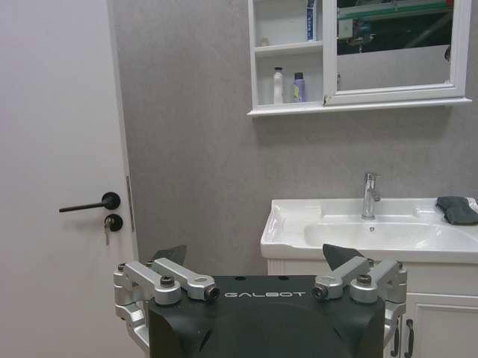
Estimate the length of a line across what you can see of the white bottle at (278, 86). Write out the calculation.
True size ≈ 13.9 cm
Endpoints: (278, 67), (278, 103)
Apparent size = 103 - 67 = 36 px
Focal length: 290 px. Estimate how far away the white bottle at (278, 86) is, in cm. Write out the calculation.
Depth = focal length · true size / apparent size = 290 · 13.9 / 36 = 112.0 cm
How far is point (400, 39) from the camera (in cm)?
102.7
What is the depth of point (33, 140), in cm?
73.0
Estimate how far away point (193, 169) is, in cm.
133.9
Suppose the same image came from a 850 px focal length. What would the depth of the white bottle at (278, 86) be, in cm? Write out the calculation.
Depth = focal length · true size / apparent size = 850 · 13.9 / 36 = 328.2 cm
